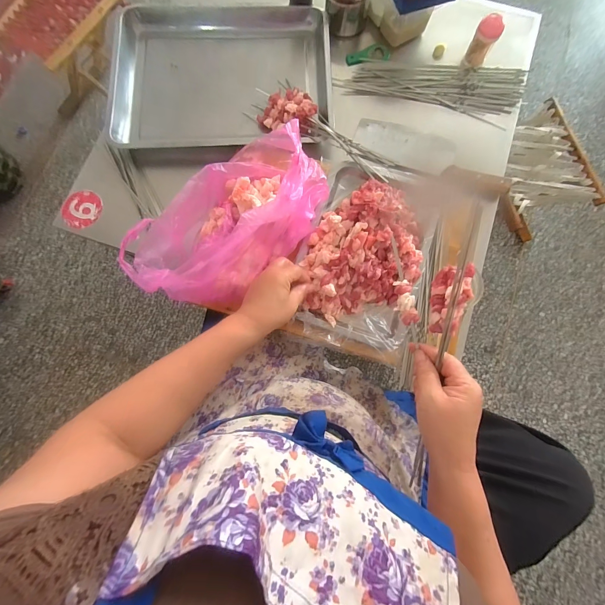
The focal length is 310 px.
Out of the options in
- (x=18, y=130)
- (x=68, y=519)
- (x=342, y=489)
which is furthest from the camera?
(x=18, y=130)

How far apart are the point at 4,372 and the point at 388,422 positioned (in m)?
1.184

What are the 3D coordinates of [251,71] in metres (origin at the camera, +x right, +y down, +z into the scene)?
(-0.113, -0.515, 0.670)

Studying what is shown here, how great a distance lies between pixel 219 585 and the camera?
0.168 metres

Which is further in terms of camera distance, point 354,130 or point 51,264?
point 51,264

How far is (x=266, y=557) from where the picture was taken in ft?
0.565

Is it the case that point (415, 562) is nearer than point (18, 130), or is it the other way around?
point (415, 562)

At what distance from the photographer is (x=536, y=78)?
1139 mm

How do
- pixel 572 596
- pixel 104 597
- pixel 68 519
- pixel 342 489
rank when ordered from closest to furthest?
pixel 104 597 → pixel 68 519 → pixel 342 489 → pixel 572 596

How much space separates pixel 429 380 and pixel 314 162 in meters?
0.368

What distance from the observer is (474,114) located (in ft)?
2.045

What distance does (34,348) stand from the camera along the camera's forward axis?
0.995 meters

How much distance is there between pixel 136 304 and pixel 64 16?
87.8cm

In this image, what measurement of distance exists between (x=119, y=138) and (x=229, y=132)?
22.0 cm

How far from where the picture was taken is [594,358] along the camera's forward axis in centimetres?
97.5

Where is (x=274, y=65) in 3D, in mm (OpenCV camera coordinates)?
(-61, -528, 670)

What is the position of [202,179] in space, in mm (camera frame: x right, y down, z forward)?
(-159, -198, 487)

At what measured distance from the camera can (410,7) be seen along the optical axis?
567mm

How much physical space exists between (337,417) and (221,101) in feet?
2.253

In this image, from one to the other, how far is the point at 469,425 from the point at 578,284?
1.029 m

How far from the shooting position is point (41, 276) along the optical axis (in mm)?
1029

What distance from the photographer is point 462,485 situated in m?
0.320

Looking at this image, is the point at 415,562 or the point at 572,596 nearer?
the point at 415,562
